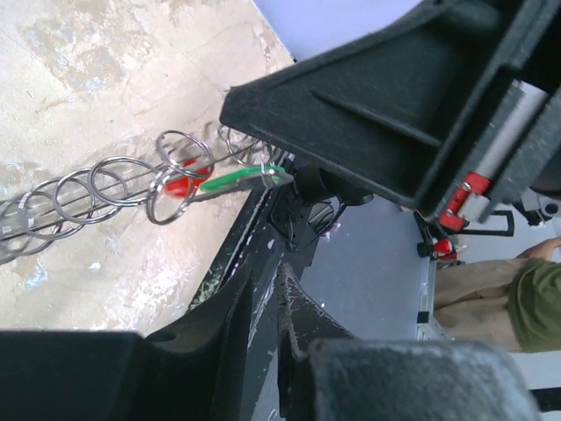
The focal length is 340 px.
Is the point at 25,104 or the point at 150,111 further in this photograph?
the point at 150,111

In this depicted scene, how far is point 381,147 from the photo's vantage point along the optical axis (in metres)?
0.127

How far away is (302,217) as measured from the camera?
55.9 centimetres

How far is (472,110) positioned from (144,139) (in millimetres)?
363

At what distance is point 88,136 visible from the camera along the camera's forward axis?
34.4 cm

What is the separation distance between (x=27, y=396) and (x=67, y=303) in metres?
0.326

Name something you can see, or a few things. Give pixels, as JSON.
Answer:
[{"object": "green key", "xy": [236, 178]}, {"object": "red key", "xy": [181, 186]}]

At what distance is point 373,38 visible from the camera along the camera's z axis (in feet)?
0.366

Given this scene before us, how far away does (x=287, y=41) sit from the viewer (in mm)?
689

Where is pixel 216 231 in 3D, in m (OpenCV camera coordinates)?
(-0.088, 0.024, 0.440)

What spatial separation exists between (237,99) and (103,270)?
27.4cm

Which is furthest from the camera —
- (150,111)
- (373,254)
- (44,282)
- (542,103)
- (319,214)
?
(373,254)

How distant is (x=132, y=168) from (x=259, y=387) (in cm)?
30.4

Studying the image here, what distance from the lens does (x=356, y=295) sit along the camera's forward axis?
2.065 feet

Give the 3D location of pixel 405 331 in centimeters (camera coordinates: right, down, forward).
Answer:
(26.4, 25.7, 74.3)

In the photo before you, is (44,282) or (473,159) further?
(44,282)

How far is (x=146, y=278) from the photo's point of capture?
0.358 meters

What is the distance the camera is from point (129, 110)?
384mm
